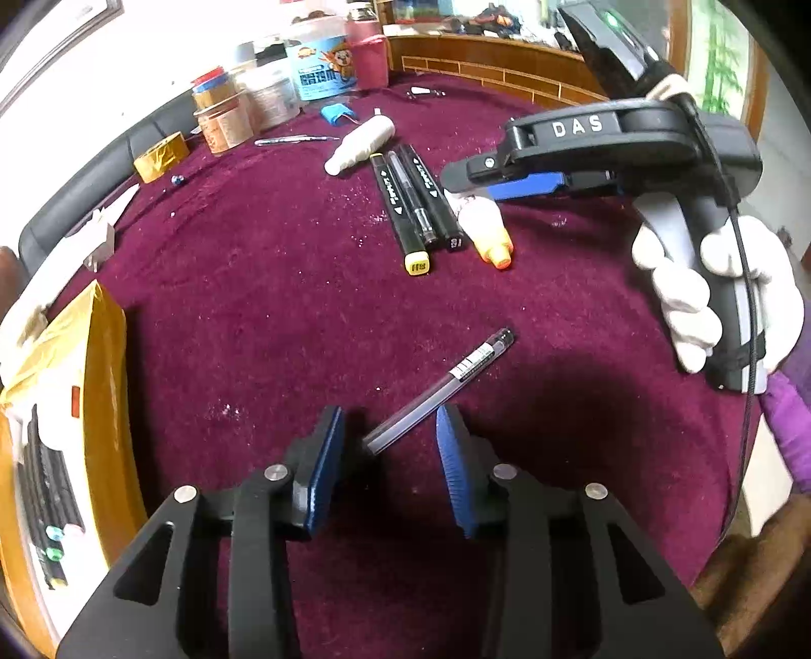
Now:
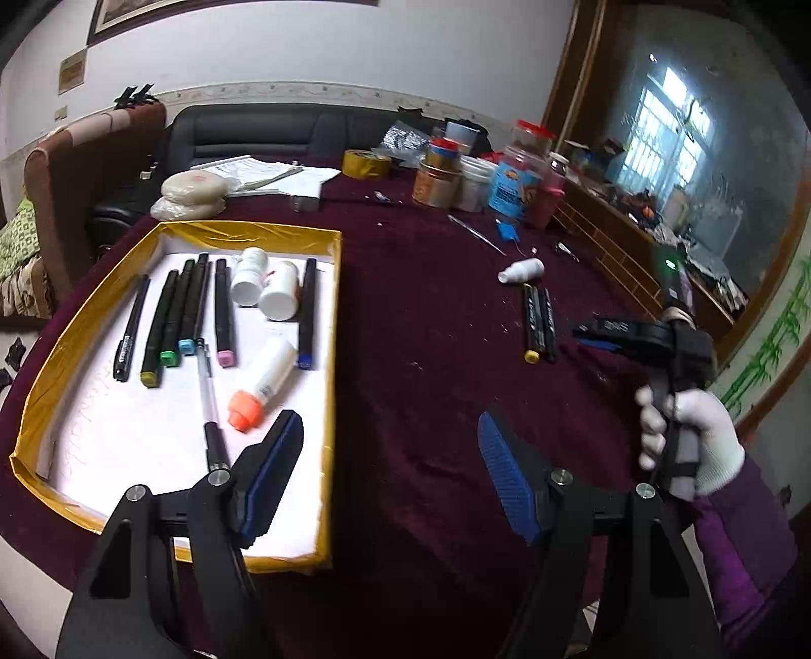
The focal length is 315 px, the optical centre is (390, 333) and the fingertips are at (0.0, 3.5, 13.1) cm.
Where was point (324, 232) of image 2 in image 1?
[85, 295]
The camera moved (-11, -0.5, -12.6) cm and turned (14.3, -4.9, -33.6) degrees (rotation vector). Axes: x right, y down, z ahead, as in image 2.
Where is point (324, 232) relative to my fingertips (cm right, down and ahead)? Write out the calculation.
In image 1: (85, 295)
Lens distortion: too large to triangulate
Depth ≈ 32.1 cm
Right of the camera ≈ -7.1 cm
Down from the camera ≈ -10.9 cm
Offset = (right, down, depth) − fingertips = (-7.1, -10.9, 32.1) − (0.0, 3.5, 13.1) = (-7.1, -14.4, 19.0) cm
Between the fingers? no
